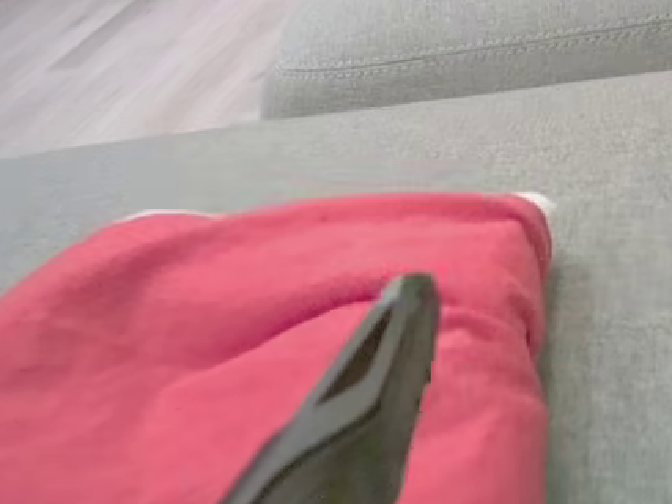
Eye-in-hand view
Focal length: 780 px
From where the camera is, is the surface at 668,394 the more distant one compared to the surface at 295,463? Yep
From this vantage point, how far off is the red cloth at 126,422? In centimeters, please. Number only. 18.5
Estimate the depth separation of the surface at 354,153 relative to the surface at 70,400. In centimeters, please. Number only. 14.3
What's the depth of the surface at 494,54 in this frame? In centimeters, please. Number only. 49.7
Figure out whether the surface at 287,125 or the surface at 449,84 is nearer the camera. surface at 287,125
